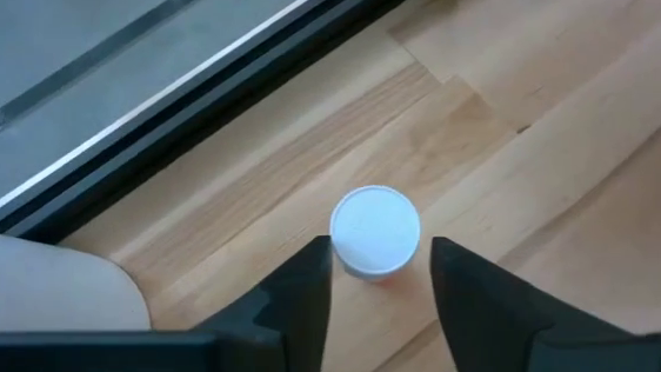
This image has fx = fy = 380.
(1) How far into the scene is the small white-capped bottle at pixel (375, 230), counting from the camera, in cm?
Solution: ~9.3 cm
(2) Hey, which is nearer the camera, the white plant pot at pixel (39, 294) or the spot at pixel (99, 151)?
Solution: the white plant pot at pixel (39, 294)
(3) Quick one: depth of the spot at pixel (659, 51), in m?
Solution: ~0.176 m
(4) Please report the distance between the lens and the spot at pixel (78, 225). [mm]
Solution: ~188 mm
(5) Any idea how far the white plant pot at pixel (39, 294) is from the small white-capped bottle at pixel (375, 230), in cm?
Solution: ~10.8 cm
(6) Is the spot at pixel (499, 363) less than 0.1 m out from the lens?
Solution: yep
